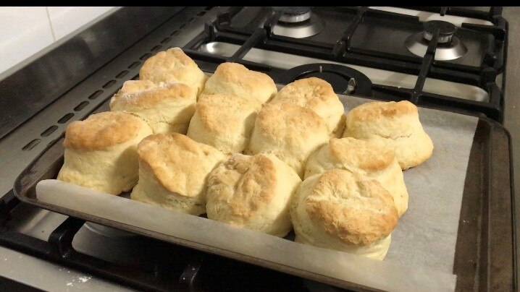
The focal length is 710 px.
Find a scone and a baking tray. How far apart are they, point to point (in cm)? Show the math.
Scone: pixel (344, 213), depth ≈ 46.8 cm
Baking tray: pixel (474, 222), depth ≈ 51.9 cm
Gap across the image ≈ 10.1 cm
Depth gap = 51.9 − 46.8 = 5.1 cm
Distance = √(gap across the image² + depth gap²) = √(10.1² + 5.1²) = 11.3 cm
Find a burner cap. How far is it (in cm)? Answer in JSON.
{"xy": [333, 77], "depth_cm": 66.0}
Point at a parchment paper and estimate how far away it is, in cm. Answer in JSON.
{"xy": [409, 237], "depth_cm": 51.1}
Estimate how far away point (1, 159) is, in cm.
58.8
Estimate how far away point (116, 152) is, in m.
0.532
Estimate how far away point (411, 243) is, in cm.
50.7
